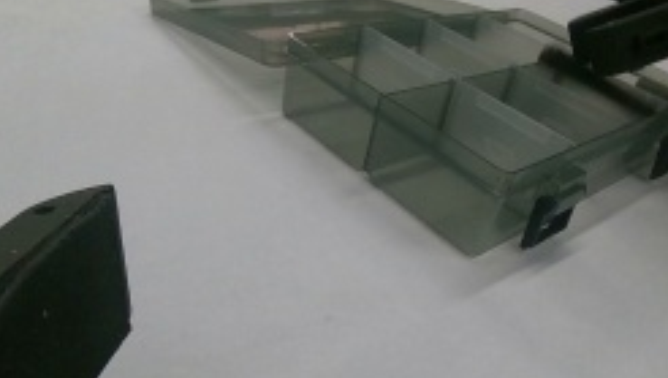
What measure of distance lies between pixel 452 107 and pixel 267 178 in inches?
3.57

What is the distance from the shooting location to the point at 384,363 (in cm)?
17.8

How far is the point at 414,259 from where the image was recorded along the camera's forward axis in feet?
0.72

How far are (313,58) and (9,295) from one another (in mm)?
208

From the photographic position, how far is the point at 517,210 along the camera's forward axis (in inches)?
8.70

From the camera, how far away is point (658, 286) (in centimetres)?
23.1

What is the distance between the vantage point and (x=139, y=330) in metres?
0.17

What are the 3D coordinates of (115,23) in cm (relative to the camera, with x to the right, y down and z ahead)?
(-12.9, -9.8, 35.2)

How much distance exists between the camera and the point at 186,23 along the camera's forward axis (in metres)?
0.34

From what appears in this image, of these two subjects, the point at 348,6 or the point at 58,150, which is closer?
the point at 58,150

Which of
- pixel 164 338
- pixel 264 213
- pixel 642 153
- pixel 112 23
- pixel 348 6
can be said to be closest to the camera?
pixel 164 338

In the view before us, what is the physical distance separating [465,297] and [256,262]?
75mm

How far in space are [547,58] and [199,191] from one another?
7.76 inches

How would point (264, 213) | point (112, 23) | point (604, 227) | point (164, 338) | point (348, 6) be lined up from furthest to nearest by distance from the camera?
1. point (348, 6)
2. point (112, 23)
3. point (604, 227)
4. point (264, 213)
5. point (164, 338)

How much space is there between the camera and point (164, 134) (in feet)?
0.86

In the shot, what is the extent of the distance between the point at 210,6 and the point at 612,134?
0.26 metres

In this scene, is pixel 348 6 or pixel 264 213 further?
pixel 348 6

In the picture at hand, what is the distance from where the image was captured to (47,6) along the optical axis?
35.6 cm

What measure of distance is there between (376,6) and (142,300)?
1.103 ft

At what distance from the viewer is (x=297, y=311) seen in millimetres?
189

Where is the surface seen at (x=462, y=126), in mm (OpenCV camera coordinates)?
(59, -28, 267)

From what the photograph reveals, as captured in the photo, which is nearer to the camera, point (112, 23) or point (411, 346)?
point (411, 346)

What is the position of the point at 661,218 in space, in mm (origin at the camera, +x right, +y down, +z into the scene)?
(156, 14, 275)
